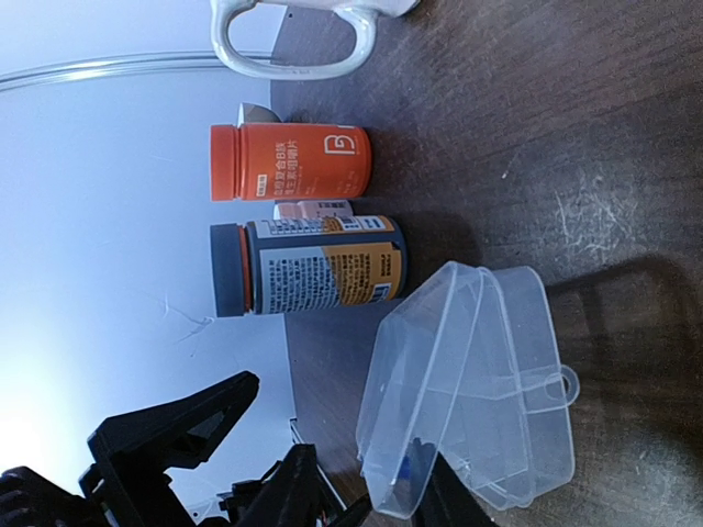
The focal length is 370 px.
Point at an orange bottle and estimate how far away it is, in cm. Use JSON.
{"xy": [259, 159], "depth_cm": 21.7}
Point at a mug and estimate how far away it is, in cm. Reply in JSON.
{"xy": [363, 13], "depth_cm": 16.7}
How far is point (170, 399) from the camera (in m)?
0.59
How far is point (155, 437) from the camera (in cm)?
13.8
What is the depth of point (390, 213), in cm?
22.8
